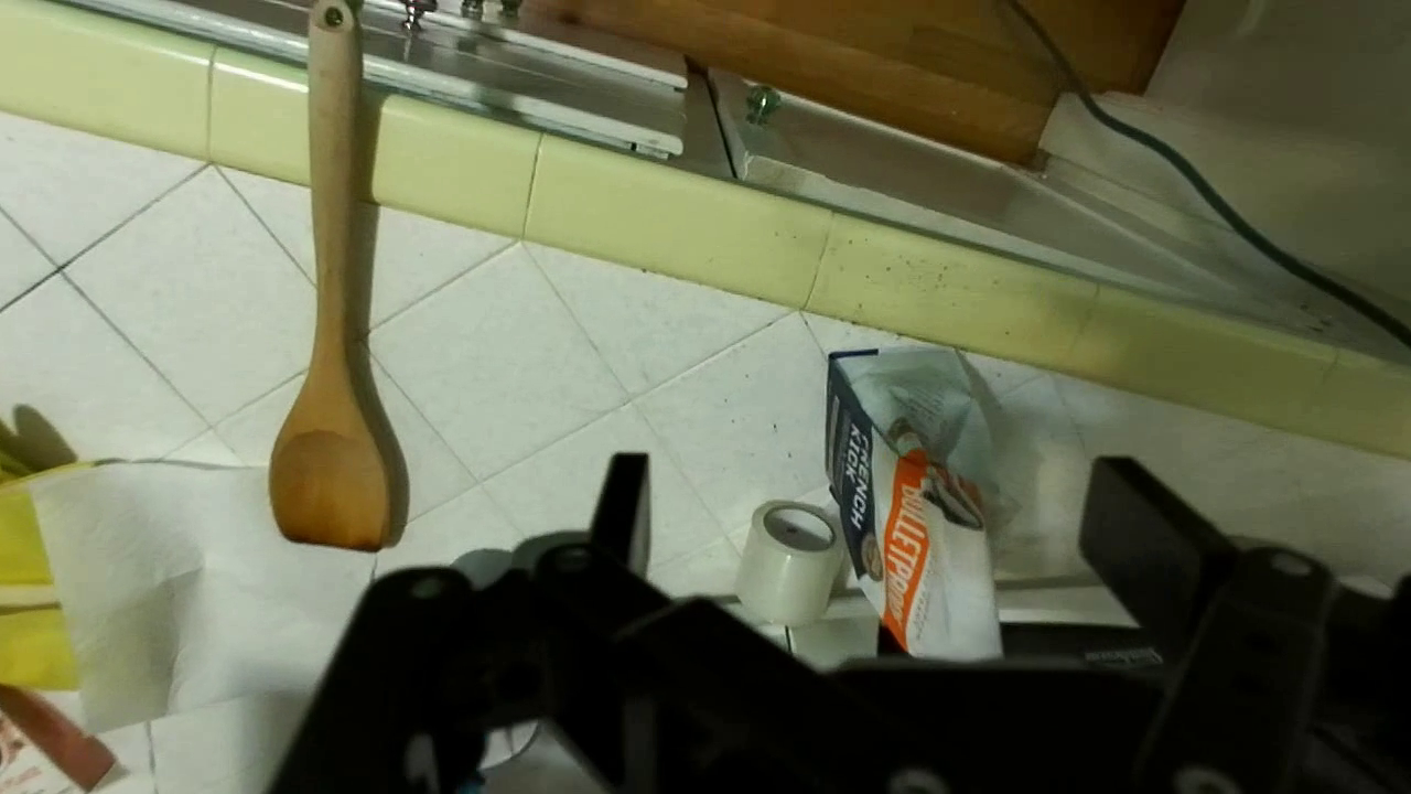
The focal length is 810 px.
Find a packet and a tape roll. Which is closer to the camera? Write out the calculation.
Packet: pixel (915, 519), depth ≈ 36.9 cm
Tape roll: pixel (787, 564), depth ≈ 47.3 cm
Compare the depths: 36.9 < 47.3
Closer to the camera: packet
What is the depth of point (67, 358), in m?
0.471
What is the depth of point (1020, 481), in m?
0.499
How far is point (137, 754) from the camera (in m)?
0.593
